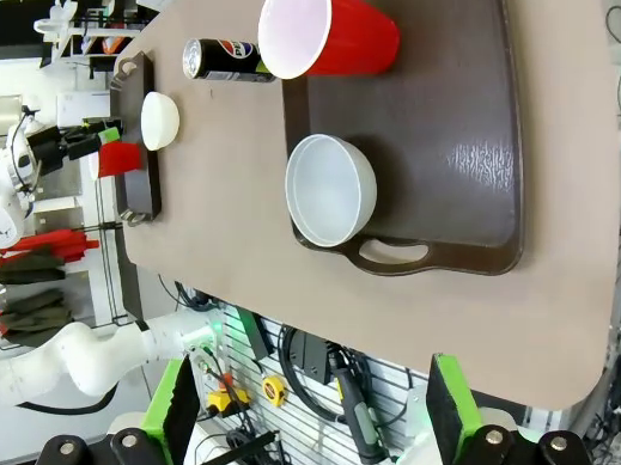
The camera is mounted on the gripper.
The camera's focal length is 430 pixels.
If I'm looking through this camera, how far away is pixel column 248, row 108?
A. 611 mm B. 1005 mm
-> A. 611 mm
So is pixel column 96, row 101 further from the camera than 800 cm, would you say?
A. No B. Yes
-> A. No
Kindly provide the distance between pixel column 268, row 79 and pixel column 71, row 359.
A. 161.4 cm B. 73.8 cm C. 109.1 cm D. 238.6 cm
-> B. 73.8 cm
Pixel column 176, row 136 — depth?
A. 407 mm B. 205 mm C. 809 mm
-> C. 809 mm
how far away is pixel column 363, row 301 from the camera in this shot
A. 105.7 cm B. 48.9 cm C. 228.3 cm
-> B. 48.9 cm
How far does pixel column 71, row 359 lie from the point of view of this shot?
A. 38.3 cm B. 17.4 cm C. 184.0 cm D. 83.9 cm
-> D. 83.9 cm
